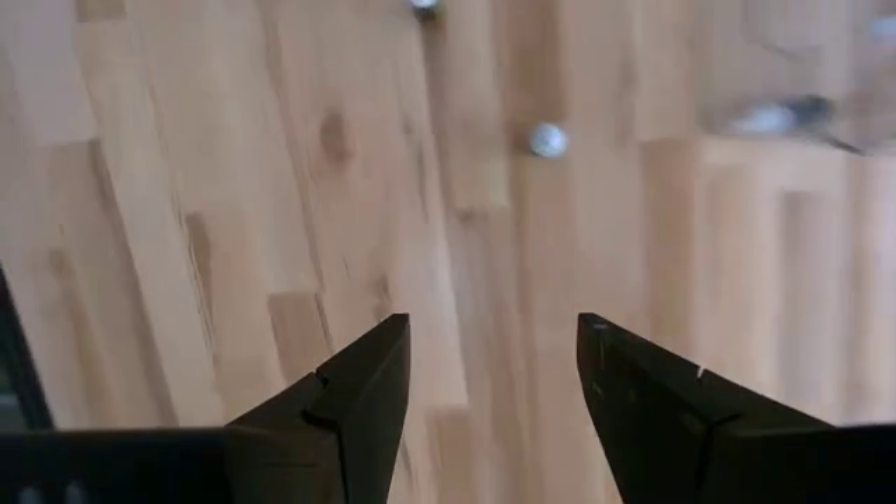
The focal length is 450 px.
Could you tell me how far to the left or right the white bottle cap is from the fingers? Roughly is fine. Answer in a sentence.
Centering the tool tip on the white bottle cap calls for a sideways translation of 4 cm to the right.
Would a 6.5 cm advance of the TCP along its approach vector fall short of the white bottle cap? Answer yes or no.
Yes.
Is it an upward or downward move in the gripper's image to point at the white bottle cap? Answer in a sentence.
Going by the hand-eye camera, the hand must shift toward the white bottle cap up.
